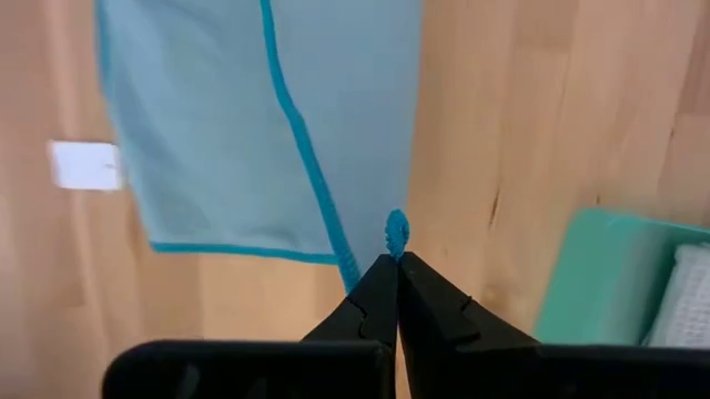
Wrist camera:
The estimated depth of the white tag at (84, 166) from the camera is 27.0 centimeters.
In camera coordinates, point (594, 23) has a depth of 27.1 centimeters.
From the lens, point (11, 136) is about 26.2 centimeters away.
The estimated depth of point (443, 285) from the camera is 7.9 centimeters.
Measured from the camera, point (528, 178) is 29.4 centimeters away.
